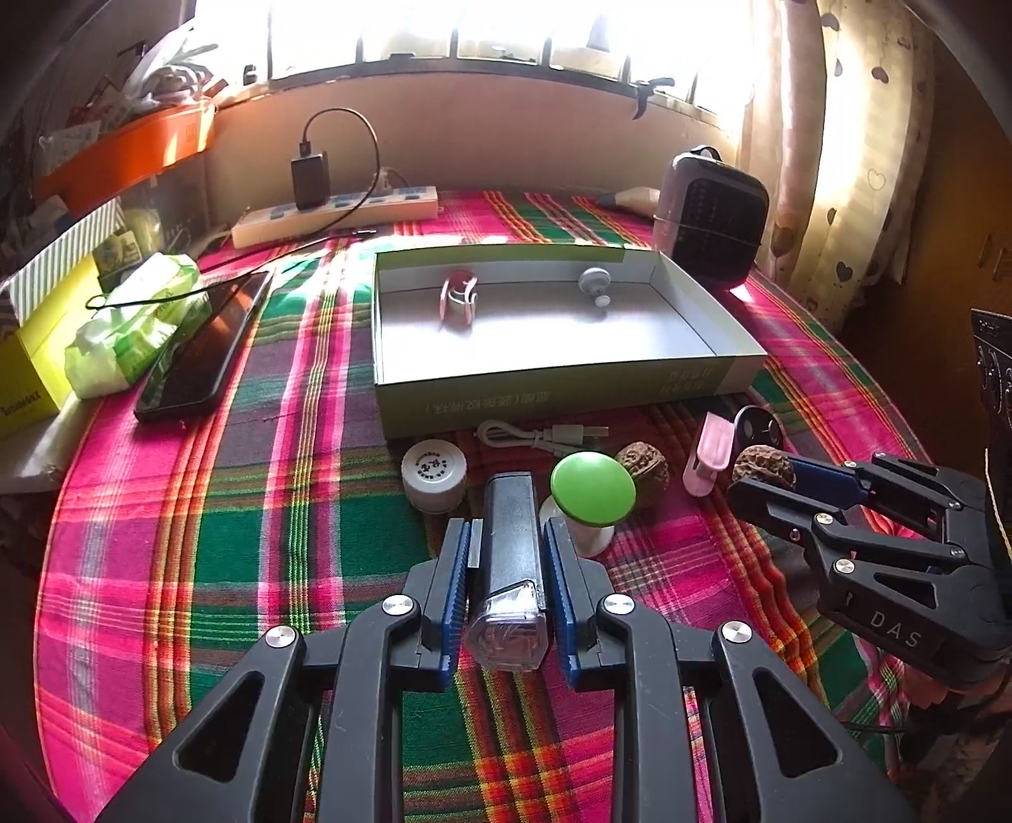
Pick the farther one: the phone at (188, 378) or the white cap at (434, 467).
The phone.
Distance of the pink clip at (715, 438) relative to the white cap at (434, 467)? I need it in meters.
0.137 meters.
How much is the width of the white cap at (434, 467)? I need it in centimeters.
2.6 centimeters.
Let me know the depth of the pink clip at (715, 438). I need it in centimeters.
17.8 centimeters.
